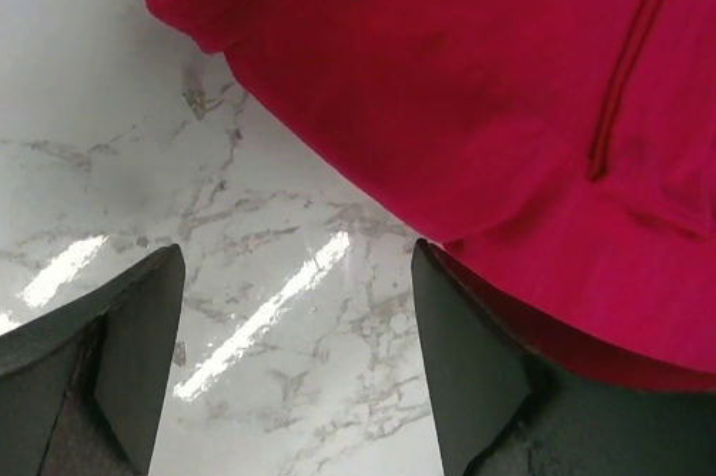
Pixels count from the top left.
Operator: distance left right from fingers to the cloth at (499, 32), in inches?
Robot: Right: 2.6 in
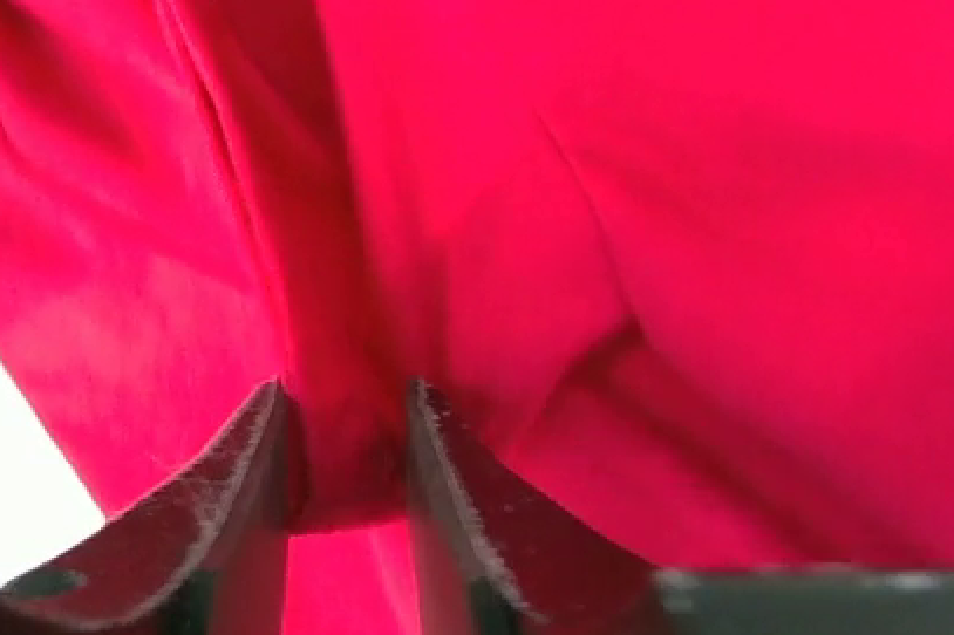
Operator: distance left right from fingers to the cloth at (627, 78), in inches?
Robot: Right: 1.7 in
